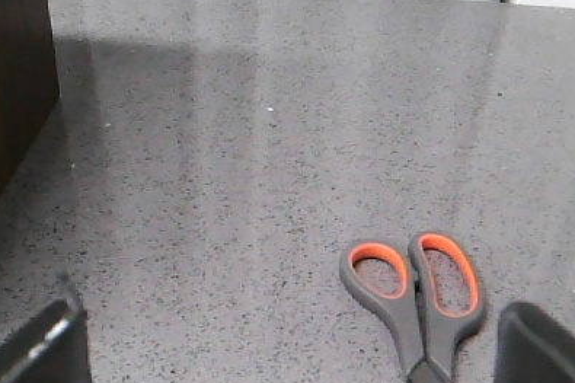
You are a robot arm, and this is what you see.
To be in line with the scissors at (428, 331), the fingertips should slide 66 mm right.
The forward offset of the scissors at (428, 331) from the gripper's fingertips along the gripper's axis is 207 mm.
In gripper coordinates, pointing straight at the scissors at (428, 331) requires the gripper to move down.
